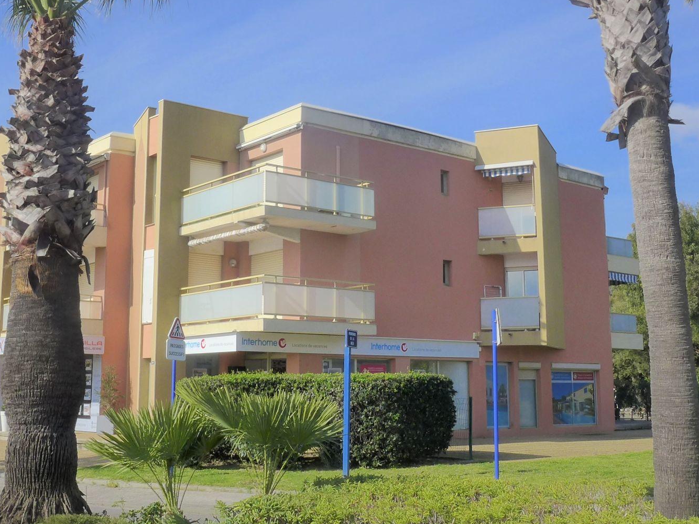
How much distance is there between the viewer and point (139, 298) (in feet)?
92.2

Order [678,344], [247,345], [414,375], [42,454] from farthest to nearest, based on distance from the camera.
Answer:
[247,345] > [414,375] > [42,454] > [678,344]

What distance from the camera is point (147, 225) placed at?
92.3 ft

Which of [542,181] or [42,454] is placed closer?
[42,454]

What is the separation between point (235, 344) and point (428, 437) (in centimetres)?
766

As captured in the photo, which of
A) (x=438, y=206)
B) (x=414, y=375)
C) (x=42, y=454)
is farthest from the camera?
(x=438, y=206)

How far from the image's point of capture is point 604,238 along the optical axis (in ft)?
116

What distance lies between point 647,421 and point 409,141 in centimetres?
2099

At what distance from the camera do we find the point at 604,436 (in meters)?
30.3

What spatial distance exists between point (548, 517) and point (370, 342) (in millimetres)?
20744

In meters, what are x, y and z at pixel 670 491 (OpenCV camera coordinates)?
(2.27, 1.62, 6.38)

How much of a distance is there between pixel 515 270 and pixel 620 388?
17.9 m

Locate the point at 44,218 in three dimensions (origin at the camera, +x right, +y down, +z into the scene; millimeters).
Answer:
(-3143, -450, 9001)

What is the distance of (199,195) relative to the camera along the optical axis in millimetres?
26850

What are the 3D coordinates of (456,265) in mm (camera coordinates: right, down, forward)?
(3636, 109, 30350)

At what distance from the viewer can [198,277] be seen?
92.7ft

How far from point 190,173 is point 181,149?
36.6 inches

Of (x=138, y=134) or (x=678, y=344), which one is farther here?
(x=138, y=134)

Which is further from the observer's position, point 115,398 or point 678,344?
point 115,398

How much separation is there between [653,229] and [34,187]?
613 cm

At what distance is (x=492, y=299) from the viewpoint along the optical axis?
30572 mm

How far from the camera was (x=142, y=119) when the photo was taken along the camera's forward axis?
2860cm

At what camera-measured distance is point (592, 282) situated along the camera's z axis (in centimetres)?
3406
